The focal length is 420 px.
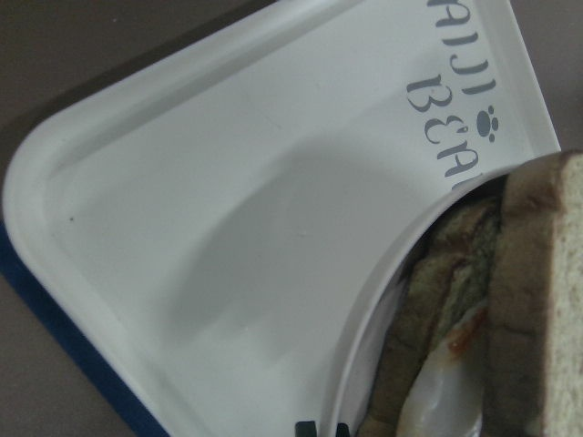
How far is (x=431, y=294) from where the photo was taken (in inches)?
5.65

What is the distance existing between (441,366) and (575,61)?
262 mm

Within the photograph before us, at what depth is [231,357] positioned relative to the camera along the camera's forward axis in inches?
6.91

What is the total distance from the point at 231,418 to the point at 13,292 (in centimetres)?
9.6

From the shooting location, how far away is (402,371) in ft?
0.475

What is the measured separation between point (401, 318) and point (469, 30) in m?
0.174

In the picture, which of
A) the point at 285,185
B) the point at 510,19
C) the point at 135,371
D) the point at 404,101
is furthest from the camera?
the point at 510,19

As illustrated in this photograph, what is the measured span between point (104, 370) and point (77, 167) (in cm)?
7.3

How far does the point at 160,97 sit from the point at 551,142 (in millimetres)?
238

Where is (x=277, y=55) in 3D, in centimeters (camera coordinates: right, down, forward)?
(-0.6, -7.0, 18.0)

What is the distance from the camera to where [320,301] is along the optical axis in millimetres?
195

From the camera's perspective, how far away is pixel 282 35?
0.593 ft

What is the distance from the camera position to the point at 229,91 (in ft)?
0.560

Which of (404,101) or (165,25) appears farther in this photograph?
(404,101)

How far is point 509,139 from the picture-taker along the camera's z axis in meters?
0.254

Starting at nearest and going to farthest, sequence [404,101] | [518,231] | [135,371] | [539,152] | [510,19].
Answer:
[518,231] → [135,371] → [404,101] → [510,19] → [539,152]

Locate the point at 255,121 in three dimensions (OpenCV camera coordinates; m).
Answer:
(-0.015, -0.042, 0.177)

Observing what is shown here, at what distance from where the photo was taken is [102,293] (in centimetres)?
15.1

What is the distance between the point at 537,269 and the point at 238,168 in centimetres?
11.2

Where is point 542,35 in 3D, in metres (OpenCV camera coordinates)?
(0.159, -0.118, 0.268)

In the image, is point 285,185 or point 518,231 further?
point 285,185

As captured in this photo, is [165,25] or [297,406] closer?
[165,25]

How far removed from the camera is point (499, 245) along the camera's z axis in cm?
13.1
